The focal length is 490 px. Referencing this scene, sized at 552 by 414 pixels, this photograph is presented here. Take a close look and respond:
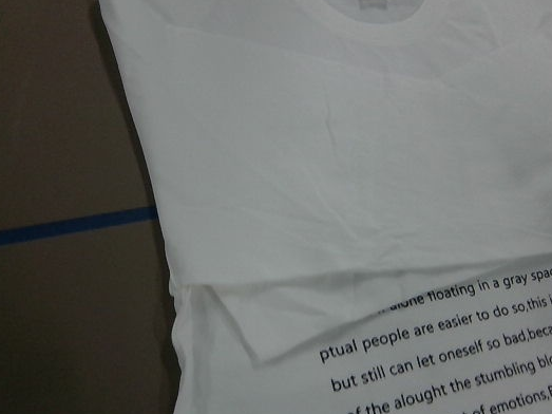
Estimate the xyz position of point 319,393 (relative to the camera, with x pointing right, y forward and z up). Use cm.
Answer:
(2.9, 32.0, -12.3)

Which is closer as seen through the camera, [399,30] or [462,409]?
[462,409]

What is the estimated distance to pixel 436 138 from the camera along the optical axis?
0.431 m

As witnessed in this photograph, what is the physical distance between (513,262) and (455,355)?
101 mm

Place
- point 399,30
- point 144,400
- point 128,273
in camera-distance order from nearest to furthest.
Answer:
point 144,400 < point 128,273 < point 399,30

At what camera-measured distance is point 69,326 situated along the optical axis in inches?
11.65

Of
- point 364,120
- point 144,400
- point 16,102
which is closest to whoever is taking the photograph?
point 144,400

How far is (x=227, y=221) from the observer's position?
0.349 metres

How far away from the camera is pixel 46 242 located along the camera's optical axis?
311 mm

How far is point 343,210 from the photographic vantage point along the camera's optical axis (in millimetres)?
379

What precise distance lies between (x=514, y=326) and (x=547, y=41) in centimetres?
31.8

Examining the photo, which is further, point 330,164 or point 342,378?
point 330,164

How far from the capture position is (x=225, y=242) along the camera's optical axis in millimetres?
342

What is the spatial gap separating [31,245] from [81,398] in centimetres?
10.1

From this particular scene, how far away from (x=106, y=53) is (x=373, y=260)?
0.839 feet

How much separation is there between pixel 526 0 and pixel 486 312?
36.0cm

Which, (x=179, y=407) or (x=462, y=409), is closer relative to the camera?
(x=179, y=407)

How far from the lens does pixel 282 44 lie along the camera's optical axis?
42.6cm

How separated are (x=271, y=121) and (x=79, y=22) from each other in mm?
165

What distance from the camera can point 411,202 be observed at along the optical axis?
1.308 ft

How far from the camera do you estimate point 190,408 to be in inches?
11.59

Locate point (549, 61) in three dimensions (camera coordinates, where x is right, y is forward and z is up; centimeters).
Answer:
(27.9, 51.5, 14.8)

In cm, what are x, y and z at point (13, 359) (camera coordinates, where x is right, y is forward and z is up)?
(-15.4, 28.0, -9.0)
